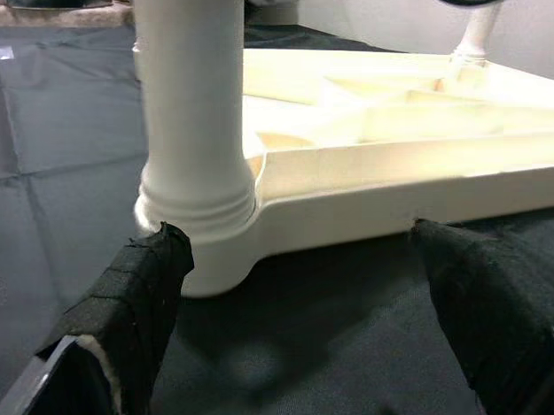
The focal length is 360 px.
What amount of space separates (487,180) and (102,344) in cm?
20.3

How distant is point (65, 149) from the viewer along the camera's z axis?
258 mm

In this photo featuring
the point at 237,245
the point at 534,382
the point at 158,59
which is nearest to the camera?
the point at 534,382

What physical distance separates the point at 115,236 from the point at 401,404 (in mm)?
148

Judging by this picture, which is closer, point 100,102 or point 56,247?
point 56,247

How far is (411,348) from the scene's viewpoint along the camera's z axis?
140mm

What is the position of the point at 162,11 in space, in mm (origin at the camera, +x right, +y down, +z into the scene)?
(-33, -57, 104)

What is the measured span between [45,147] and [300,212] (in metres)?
0.21

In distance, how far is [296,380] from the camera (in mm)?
126

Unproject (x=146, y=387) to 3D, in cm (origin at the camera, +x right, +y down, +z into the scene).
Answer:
(-2.7, 3.7, 7.4)

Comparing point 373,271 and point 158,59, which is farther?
point 373,271

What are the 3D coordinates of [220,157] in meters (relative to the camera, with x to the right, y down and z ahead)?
(-0.021, -0.018, 0.131)

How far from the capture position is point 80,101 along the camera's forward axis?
0.35 meters

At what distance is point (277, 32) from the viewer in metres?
0.79

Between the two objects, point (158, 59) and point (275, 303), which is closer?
point (158, 59)

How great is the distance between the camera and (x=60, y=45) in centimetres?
54.0

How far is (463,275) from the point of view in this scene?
0.255ft

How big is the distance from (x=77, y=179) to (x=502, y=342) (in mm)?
235

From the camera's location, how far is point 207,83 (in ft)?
0.38

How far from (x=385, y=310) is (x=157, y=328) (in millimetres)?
107

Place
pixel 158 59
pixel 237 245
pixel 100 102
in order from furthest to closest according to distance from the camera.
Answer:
pixel 100 102
pixel 237 245
pixel 158 59

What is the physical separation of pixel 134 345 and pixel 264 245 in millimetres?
97

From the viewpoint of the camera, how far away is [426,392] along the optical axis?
0.407ft
